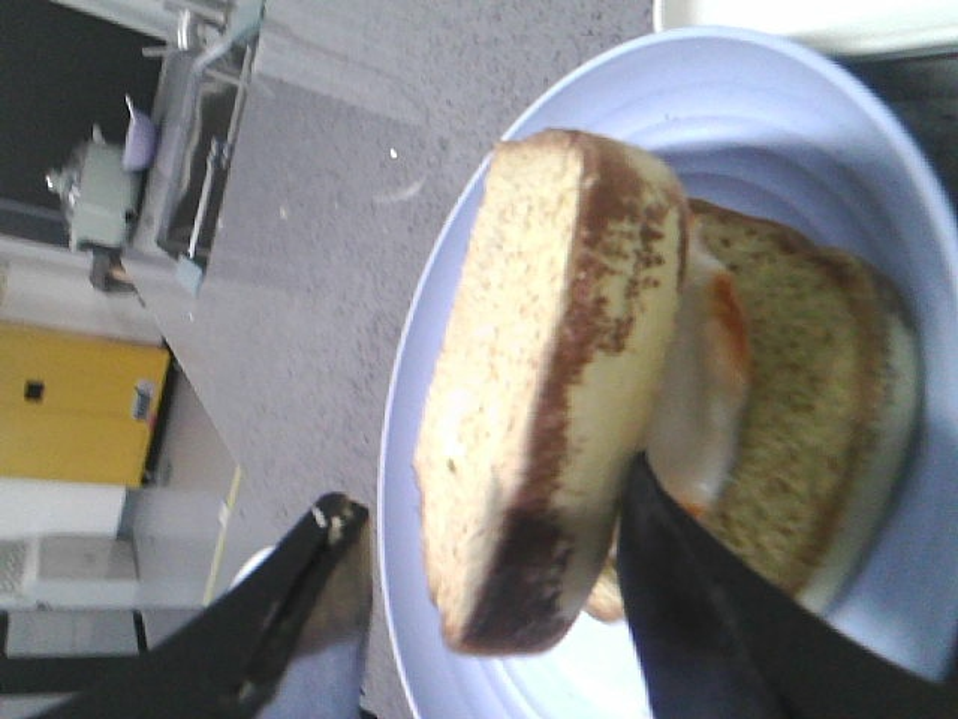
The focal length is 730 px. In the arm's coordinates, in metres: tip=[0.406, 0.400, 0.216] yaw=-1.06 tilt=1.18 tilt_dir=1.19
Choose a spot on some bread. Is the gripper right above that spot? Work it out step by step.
Bread: at (547, 375)
Spot straight below the gripper: (493, 544)
Error right in the picture ≈ 0.020 m
Error up in the picture ≈ 0.022 m
Picture right, in the arm's axes = (cos(yaw), sin(yaw)) = (cos(-1.06), sin(-1.06)) = (0.489, -0.872)
Picture up, in the arm's axes = (-sin(yaw), cos(yaw)) = (0.872, 0.489)
Move = error right × picture right + error up × picture up = 0.020 × (0.489, -0.872) + 0.022 × (0.872, 0.489) = (0.029, -0.007) m
New position = tip + move = (0.406, 0.400) + (0.029, -0.007) = (0.435, 0.393) m
Distance to move = √(0.029² + (-0.007)²) = 0.030 m
Lined up (within 0.02 m)? 0.030 ≥ 0.02, so no
